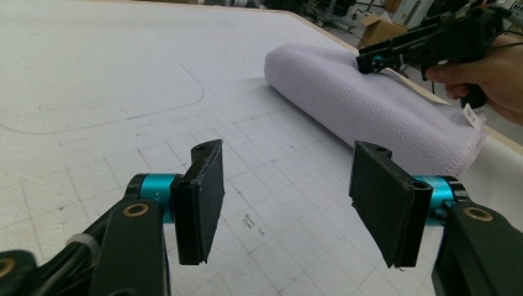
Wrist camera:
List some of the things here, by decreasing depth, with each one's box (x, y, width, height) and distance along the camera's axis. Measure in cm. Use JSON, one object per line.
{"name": "cardboard box", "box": [358, 15, 50, 34], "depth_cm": 248.4}
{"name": "rolled lavender towel", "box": [264, 44, 222, 132], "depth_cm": 19.8}

